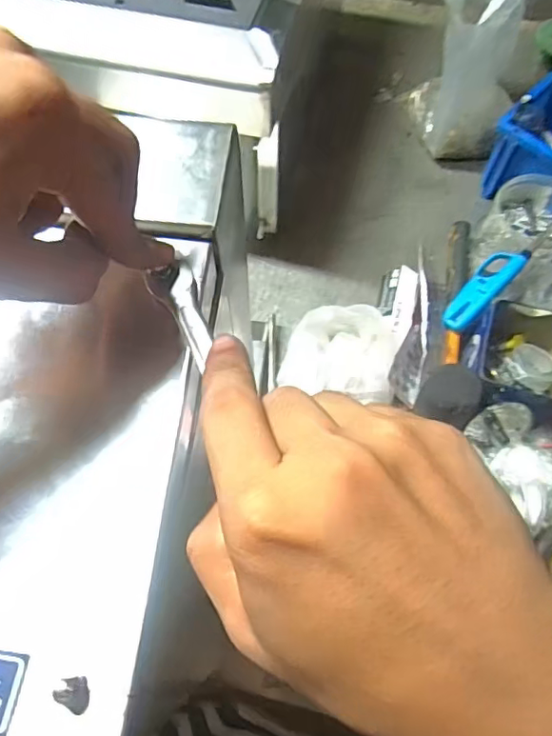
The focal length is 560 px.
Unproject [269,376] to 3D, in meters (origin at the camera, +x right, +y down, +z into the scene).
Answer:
(-0.008, 0.011, 0.713)

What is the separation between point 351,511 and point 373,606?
23 mm

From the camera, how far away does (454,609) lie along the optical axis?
0.458ft

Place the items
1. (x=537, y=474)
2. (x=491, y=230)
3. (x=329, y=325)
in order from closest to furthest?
(x=537, y=474), (x=329, y=325), (x=491, y=230)

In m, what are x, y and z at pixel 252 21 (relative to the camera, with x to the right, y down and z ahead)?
(-0.025, -0.370, 0.593)

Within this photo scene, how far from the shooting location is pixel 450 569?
14.2 cm

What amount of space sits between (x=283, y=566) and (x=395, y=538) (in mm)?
29

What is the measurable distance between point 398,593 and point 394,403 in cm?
58.5

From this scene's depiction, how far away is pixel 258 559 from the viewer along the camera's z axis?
0.140 metres

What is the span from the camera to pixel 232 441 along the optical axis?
0.526 feet

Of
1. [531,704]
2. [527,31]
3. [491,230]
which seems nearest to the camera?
[531,704]

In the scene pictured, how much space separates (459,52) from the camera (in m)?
0.765

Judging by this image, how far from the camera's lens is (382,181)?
0.891 meters

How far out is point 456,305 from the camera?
2.366 feet

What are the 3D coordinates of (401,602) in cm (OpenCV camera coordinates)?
(3.1, 5.8, 13.8)

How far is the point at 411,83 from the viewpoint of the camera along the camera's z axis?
99.8cm

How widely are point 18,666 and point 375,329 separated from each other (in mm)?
572

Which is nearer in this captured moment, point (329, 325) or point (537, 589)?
point (537, 589)

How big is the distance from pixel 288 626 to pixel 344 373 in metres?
0.579

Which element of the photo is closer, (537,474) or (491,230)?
(537,474)

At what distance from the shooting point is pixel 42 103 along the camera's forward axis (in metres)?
0.152

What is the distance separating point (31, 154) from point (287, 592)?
138 millimetres
